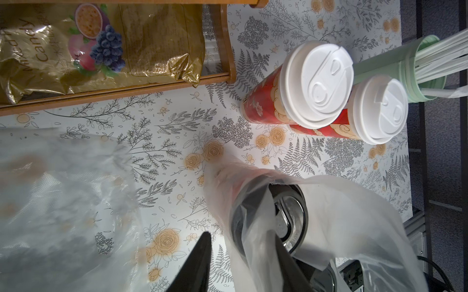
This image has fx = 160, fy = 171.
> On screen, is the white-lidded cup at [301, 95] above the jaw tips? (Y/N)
Y
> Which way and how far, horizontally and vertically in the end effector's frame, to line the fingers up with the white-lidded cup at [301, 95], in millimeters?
Right by 65 millimeters, up by 55 millimeters
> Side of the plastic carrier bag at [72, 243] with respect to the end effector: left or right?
Left
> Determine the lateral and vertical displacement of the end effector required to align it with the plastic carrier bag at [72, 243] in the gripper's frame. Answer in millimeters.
Left by 248 millimeters, down by 149 millimeters
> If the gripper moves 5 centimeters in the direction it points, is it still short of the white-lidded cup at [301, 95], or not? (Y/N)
Y
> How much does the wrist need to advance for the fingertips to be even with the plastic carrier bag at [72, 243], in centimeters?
Approximately 9.6 centimeters
